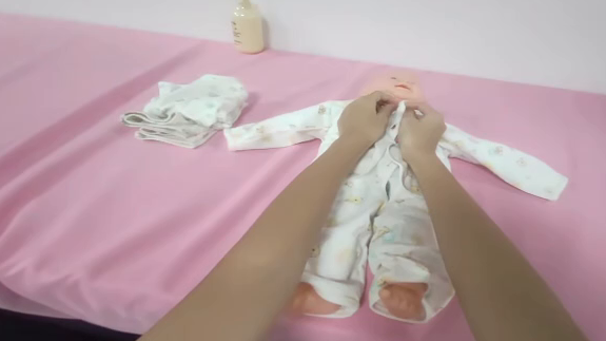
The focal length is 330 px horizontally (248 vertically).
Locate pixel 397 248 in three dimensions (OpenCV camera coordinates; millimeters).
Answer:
(92, 97, 313)

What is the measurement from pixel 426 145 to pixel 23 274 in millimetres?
444

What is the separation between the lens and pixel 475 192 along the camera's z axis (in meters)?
0.447

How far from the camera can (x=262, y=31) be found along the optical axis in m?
0.836

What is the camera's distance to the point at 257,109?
63.2 centimetres

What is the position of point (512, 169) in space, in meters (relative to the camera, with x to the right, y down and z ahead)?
(0.310, -0.001, 0.445)

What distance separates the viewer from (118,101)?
62.4 cm

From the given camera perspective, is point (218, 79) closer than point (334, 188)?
No

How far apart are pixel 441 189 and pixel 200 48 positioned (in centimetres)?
83.0

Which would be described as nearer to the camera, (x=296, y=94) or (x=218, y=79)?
(x=218, y=79)

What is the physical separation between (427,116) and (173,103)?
39.6 cm

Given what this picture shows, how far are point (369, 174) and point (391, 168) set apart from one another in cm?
3.5

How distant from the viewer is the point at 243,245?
9.89 inches

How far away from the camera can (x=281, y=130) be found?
20.24 inches

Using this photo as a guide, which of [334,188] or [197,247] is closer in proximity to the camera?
[334,188]

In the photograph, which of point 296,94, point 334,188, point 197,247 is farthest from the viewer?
point 296,94

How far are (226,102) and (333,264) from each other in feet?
1.283

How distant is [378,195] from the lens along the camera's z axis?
0.391 meters

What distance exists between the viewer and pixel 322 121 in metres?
0.507

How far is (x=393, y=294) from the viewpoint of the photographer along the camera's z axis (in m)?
0.276

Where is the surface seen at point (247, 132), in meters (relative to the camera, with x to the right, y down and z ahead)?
(-0.082, -0.080, 0.523)

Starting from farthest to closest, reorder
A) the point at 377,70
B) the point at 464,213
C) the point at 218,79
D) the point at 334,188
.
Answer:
the point at 377,70 → the point at 218,79 → the point at 334,188 → the point at 464,213

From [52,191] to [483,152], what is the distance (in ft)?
1.864
